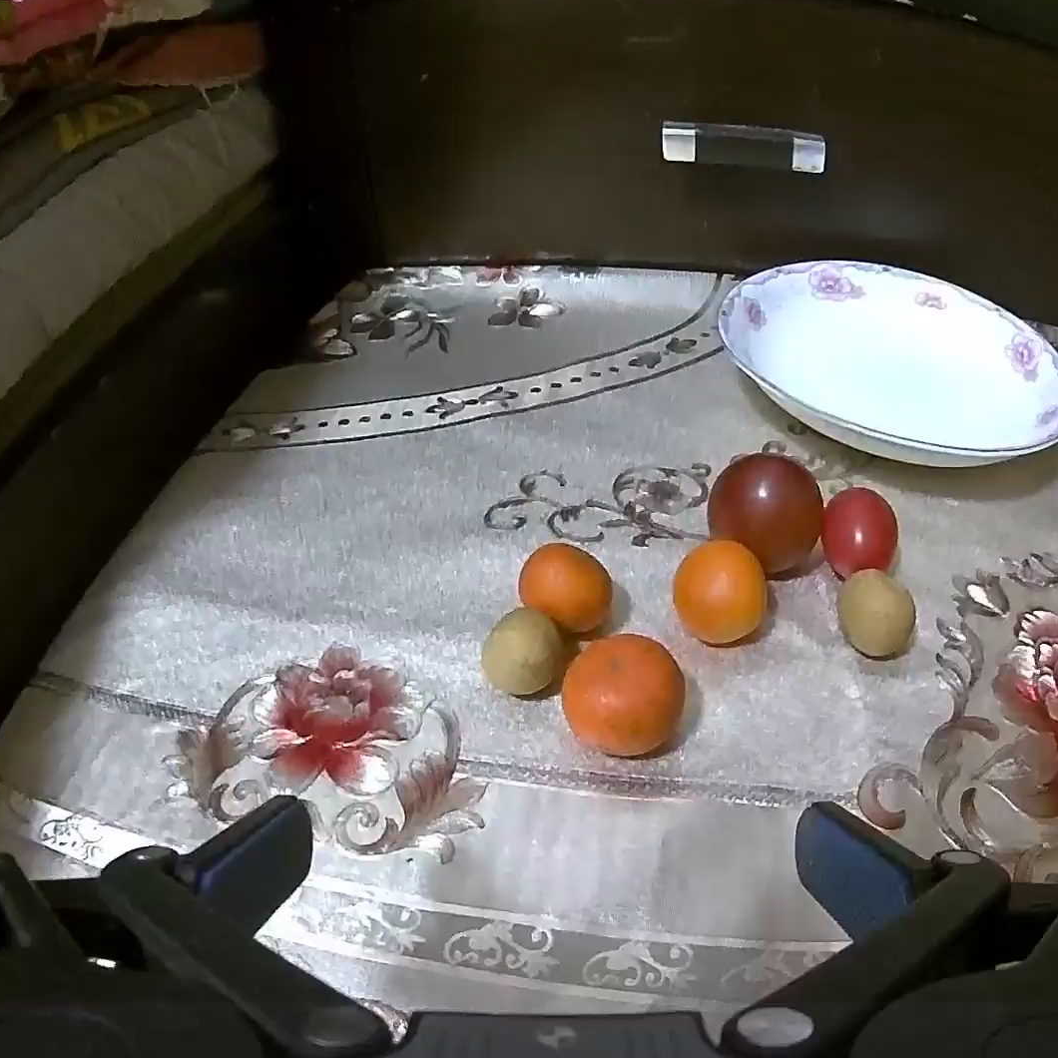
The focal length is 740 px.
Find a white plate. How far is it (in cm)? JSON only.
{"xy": [894, 361], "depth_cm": 34.1}
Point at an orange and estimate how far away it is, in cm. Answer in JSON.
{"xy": [623, 699], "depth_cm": 20.2}
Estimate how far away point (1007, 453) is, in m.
0.248
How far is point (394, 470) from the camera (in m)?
0.312
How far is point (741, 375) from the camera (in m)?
0.350
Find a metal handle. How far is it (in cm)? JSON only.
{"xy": [695, 145], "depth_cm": 33.5}
